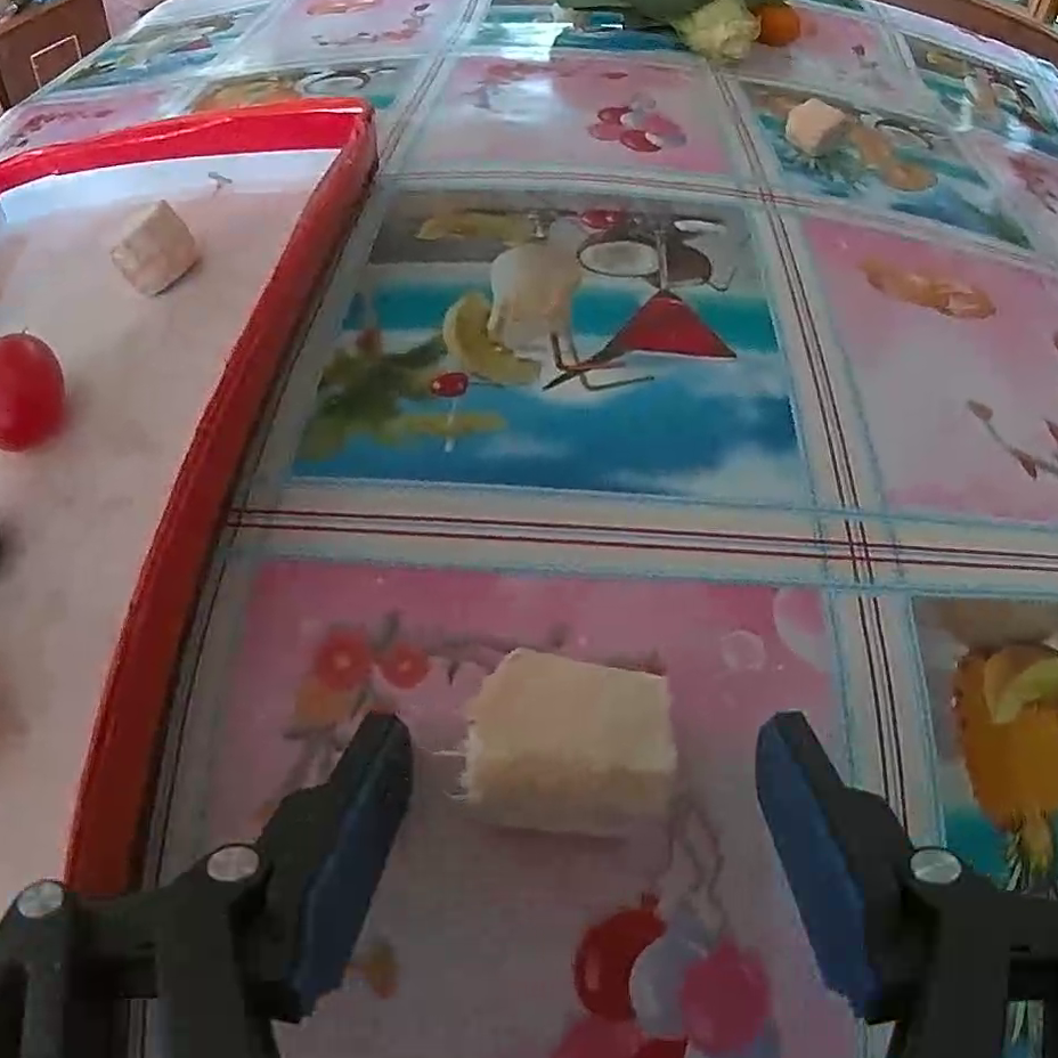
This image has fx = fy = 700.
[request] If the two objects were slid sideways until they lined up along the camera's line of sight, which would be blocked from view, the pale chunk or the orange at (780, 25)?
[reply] the orange
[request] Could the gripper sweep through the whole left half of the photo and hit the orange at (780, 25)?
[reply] no
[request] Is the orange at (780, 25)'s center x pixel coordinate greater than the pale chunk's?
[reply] yes
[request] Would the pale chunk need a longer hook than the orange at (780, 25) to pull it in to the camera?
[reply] no
